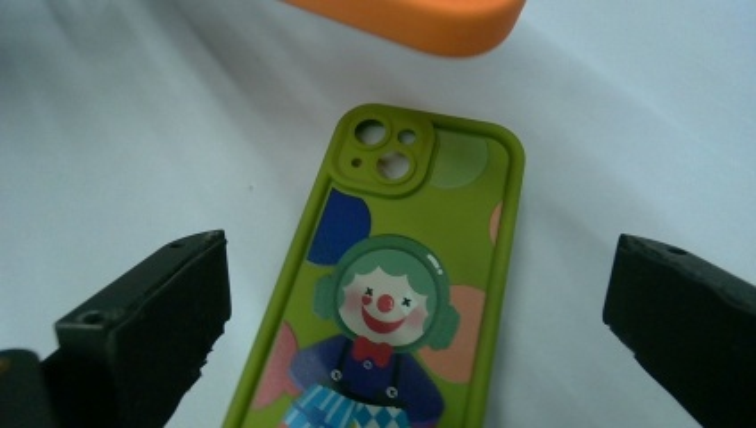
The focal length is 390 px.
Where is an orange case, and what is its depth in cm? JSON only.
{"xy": [444, 27], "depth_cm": 7.9}
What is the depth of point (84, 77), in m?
0.204
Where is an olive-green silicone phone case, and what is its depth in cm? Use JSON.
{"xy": [371, 357], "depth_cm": 12.3}
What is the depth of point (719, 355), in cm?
6.3
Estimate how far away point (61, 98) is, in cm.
20.0
